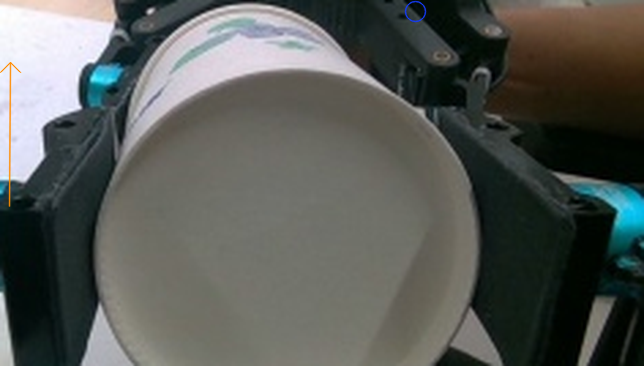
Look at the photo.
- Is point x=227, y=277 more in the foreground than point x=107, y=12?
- Yes
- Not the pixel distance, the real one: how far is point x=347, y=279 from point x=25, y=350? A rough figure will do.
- 2 inches
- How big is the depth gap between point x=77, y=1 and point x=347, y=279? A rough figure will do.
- 17 inches
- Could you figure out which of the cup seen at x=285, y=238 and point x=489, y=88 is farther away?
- Point x=489, y=88
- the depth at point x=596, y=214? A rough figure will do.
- 3 inches
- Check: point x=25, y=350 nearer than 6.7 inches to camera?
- Yes
